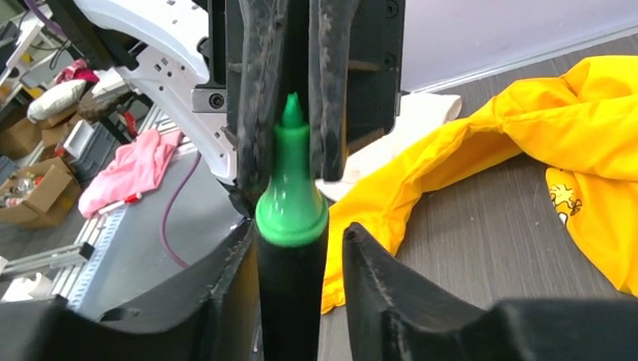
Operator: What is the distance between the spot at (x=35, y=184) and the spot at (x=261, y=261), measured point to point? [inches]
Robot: around 124.6 inches
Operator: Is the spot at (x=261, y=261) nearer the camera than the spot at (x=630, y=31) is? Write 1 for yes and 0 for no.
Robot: 1
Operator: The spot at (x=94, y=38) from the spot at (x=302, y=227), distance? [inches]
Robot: around 16.9 inches
